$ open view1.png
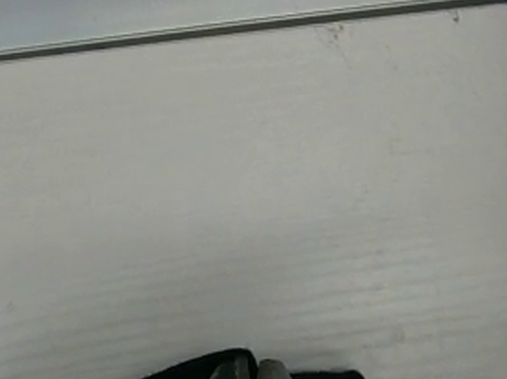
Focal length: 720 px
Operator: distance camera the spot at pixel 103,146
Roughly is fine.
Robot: Approximately 8 inches.
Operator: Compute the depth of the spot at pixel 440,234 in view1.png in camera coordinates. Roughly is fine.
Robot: The spot at pixel 440,234 in view1.png sits about 8 inches away.
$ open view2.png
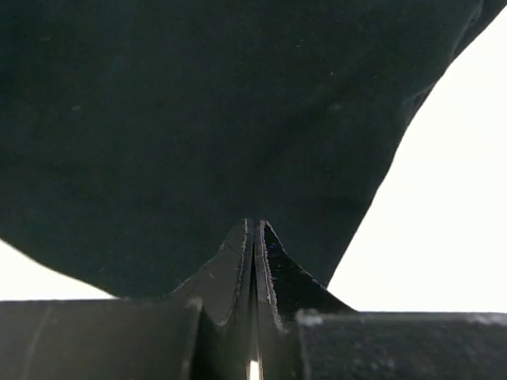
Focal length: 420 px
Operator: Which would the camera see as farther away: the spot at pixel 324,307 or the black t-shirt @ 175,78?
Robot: The more distant is the black t-shirt @ 175,78.
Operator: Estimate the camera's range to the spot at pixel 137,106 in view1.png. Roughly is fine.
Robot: 9 inches.
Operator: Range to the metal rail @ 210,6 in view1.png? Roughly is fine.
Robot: Depth: 9 inches.
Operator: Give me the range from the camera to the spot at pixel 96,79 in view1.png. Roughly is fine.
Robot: About 9 inches from the camera.
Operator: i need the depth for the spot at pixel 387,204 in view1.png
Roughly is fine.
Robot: It's about 8 inches away.
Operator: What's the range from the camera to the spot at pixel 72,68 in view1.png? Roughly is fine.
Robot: About 9 inches from the camera.
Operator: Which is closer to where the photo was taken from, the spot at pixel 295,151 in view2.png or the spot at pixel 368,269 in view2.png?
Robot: Closer: the spot at pixel 295,151 in view2.png
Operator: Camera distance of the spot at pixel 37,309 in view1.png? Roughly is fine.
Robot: It's 8 inches away.
